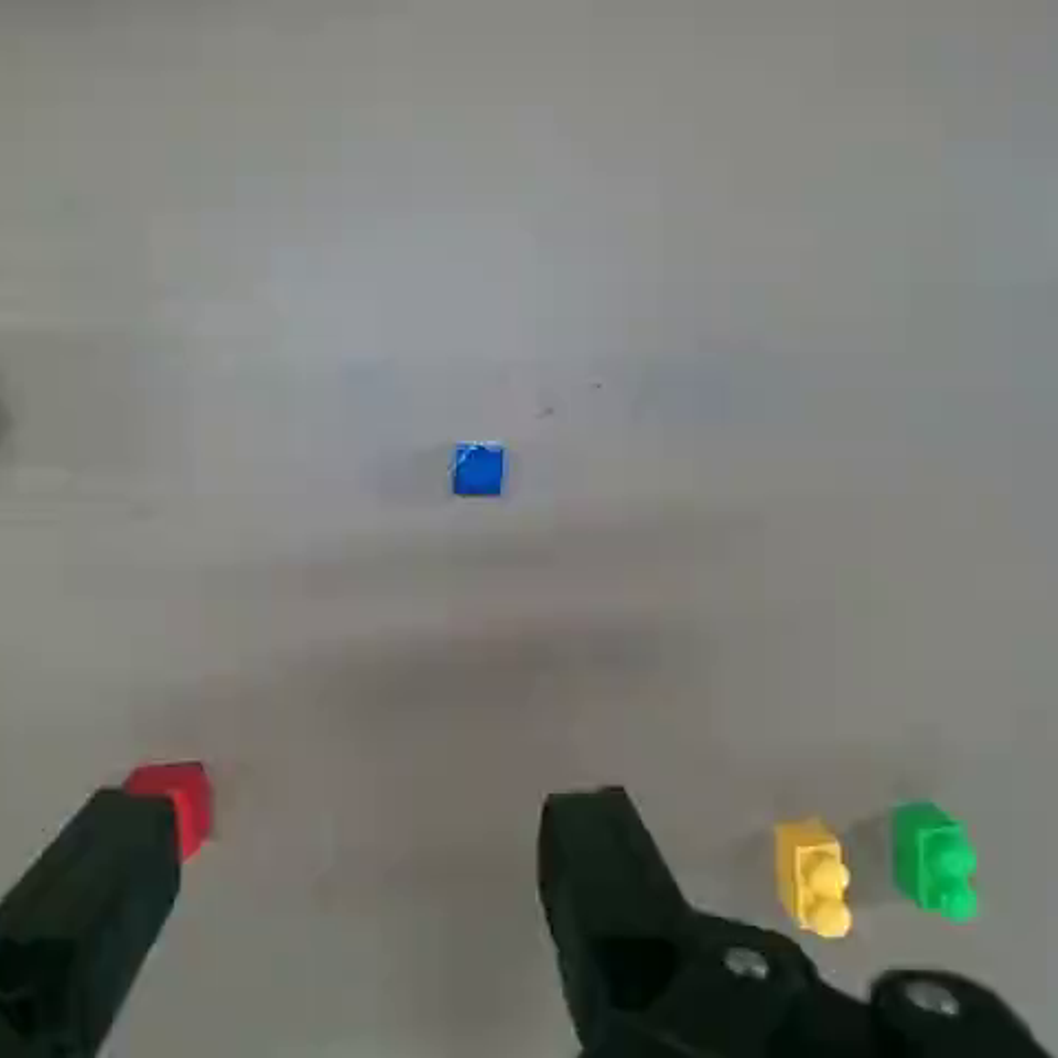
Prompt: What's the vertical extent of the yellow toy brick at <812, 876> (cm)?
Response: I'd say 4.7 cm.

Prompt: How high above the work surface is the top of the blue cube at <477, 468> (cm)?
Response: It reaches 3.6 cm.

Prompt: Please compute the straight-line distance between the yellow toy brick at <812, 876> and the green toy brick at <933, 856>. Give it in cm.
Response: ~8.5 cm

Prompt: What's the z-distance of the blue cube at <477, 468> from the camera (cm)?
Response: Depth: 54.6 cm.

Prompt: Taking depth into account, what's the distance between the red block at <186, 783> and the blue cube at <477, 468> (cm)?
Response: They're about 28.9 cm apart.

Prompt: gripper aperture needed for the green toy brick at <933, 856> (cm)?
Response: 5.4 cm

